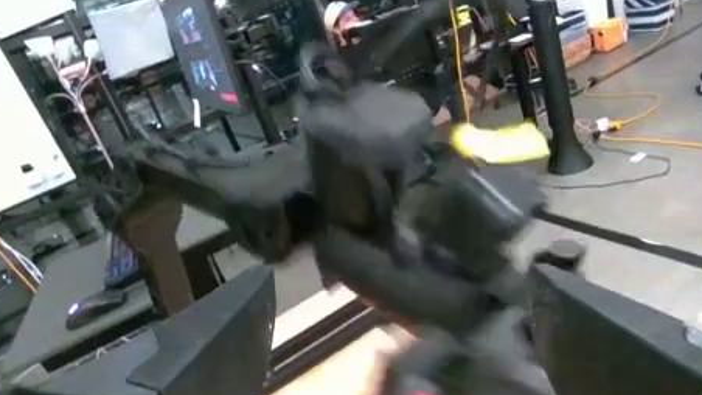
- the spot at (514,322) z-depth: 25 centimetres.
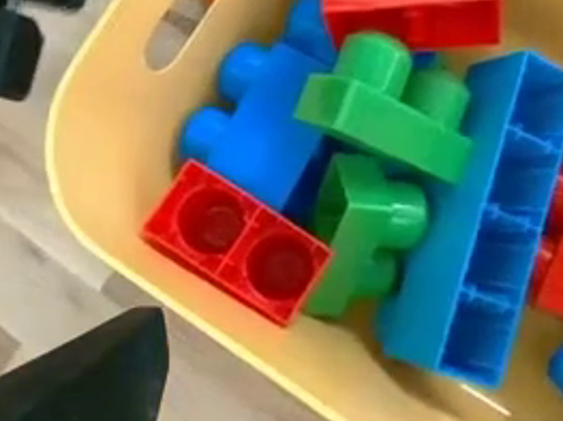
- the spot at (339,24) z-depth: 25 centimetres.
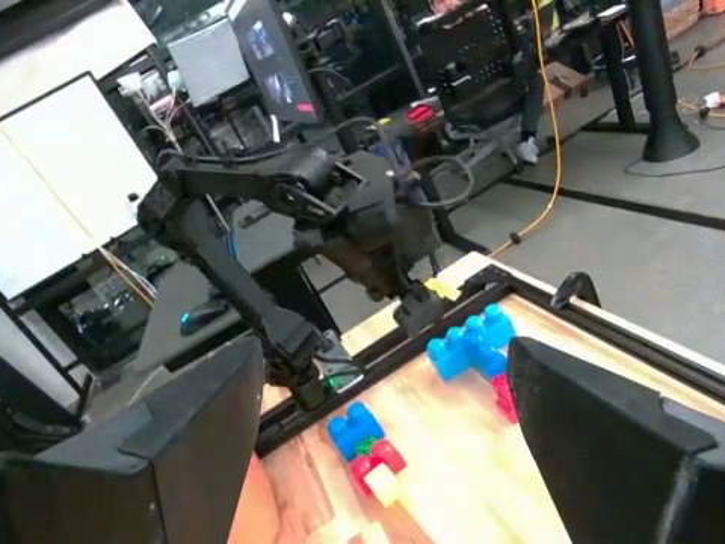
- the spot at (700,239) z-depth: 214 centimetres.
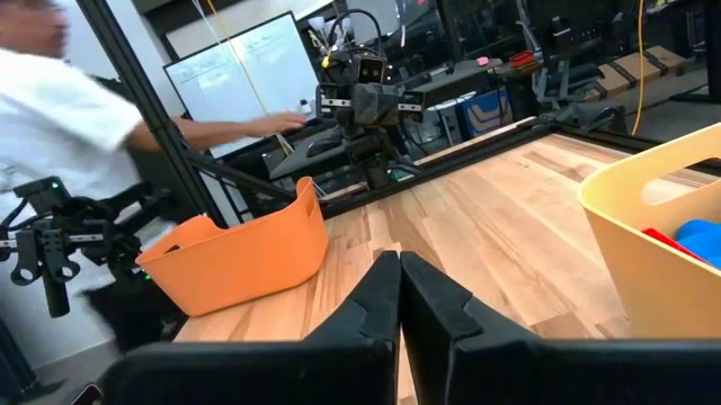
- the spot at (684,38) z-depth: 347 centimetres.
